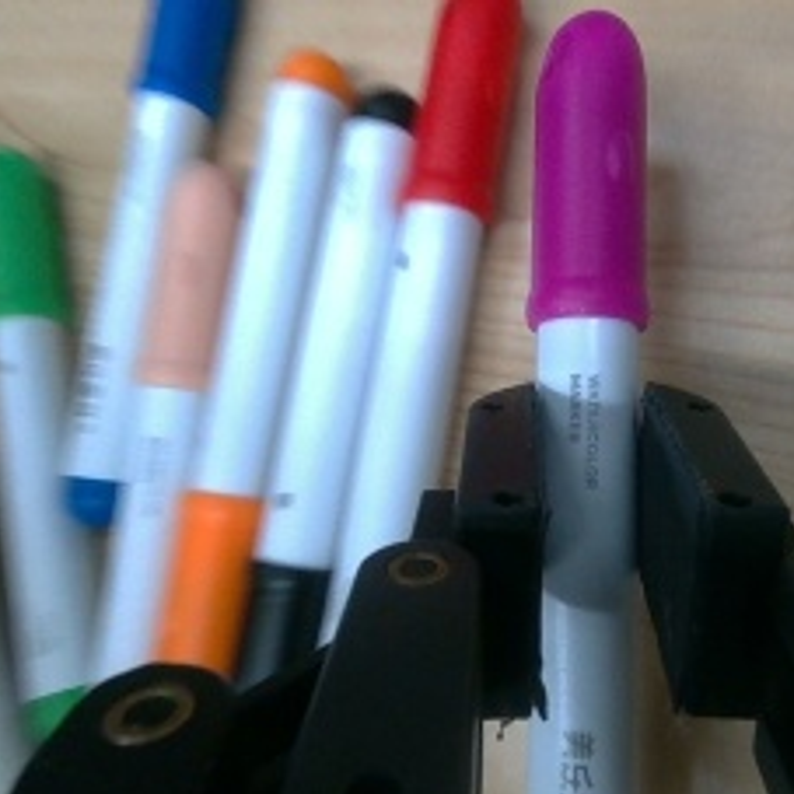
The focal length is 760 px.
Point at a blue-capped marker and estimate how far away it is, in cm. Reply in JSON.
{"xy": [183, 71], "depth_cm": 16.0}
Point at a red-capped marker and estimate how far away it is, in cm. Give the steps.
Position in the image: (473, 54)
Edge pixels: (384, 313), (463, 328)
Apparent span = √((463 - 384)² + (328 - 313)²) = 80 px
True span ≈ 1.4 cm
Distance from the camera = focal length × true span / apparent span = 760 × 1.4 / 80 = 13.3 cm
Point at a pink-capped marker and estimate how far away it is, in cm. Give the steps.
Position in the image: (589, 299)
Edge pixels: (543, 423), (634, 423)
Apparent span = 634 - 543 = 91 px
True span ≈ 1.1 cm
Distance from the camera = focal length × true span / apparent span = 760 × 1.1 / 91 = 9.2 cm
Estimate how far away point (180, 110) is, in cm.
15.9
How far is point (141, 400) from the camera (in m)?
0.148
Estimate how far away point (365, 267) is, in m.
0.136
